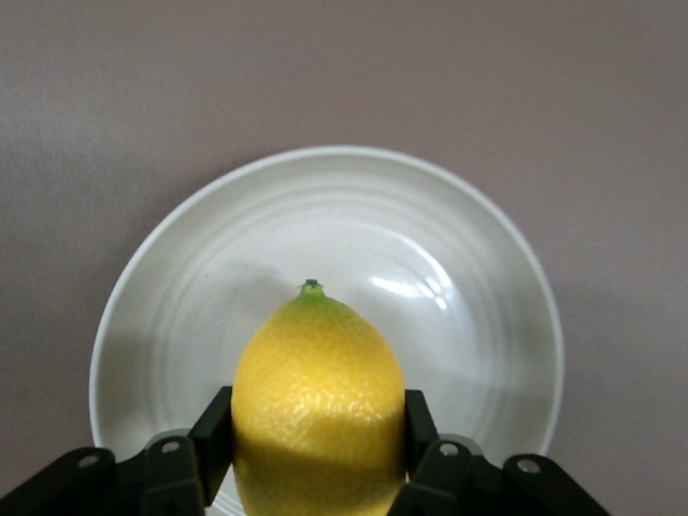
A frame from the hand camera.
Q: Is the spot at pixel column 292, row 17 nearer the camera than the spot at pixel column 576, row 212, or is it the reverse?
A: The spot at pixel column 292, row 17
Q: In this image, which is closer: the spot at pixel column 182, row 453 or the spot at pixel column 142, row 172?
A: The spot at pixel column 182, row 453
Q: I want to know how far the spot at pixel column 410, row 94 is from the spot at pixel column 260, row 281. I need it in metres.
A: 0.109 m
